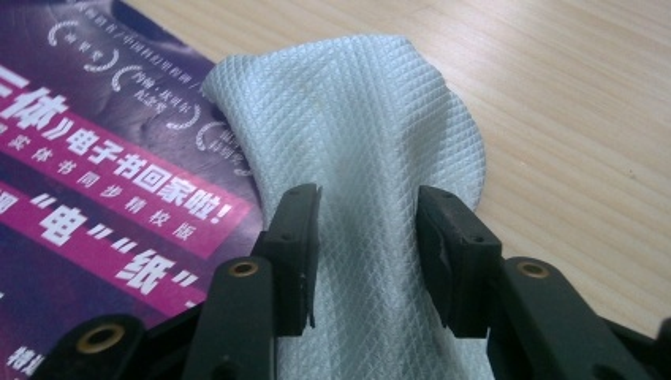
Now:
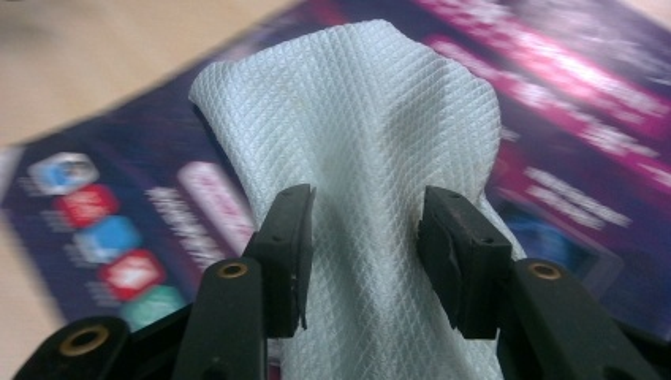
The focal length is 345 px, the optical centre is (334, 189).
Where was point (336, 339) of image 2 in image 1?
moved
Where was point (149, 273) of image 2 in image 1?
out of view
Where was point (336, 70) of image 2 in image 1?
moved
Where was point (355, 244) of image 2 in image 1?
moved
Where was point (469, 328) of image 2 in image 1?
on the gripper
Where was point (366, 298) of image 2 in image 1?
moved
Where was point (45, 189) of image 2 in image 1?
out of view
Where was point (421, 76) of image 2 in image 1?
moved
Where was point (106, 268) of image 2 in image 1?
out of view
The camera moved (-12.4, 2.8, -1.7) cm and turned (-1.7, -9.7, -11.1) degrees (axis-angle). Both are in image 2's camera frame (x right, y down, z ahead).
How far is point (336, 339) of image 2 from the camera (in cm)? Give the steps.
Same point in image 1: it moved, so can't triangulate
Estimated depth ≈ 8.6 cm
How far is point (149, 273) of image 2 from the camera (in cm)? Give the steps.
Same point in image 1: out of view, so can't triangulate
Estimated depth ≈ 10.6 cm
